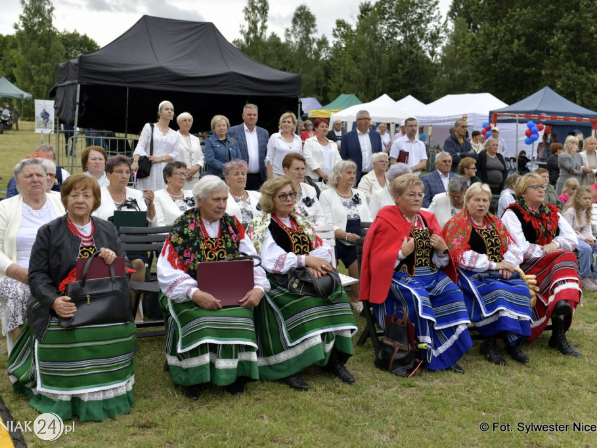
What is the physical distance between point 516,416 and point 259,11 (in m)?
43.7

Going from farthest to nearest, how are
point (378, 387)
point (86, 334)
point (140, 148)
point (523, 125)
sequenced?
point (523, 125), point (140, 148), point (378, 387), point (86, 334)

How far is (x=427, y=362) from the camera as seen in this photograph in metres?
4.49

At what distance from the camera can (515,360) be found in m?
4.77

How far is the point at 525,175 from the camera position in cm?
545

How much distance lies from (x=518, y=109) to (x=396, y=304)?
14.4m

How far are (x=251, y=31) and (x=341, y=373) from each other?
42.6 meters

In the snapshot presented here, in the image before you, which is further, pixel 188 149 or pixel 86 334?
pixel 188 149

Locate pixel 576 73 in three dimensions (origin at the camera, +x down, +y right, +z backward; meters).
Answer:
(-6.31, 11.69, -24.90)

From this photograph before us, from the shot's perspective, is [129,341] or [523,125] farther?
[523,125]

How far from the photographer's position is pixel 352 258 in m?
6.08

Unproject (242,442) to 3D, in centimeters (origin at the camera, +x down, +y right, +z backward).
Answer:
(122, -31, -330)

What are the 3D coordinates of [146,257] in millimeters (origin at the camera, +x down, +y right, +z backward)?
(301, -1349, -5272)

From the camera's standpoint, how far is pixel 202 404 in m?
3.75

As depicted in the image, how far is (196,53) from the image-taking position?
31.5ft

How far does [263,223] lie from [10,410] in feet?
6.70

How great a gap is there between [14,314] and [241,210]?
230 cm

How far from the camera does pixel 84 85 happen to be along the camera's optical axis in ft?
29.6

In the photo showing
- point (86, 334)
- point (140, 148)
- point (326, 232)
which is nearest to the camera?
point (86, 334)

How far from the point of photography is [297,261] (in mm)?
4309

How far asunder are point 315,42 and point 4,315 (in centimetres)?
5044

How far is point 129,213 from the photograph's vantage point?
16.6 feet

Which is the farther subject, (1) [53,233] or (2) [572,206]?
(2) [572,206]
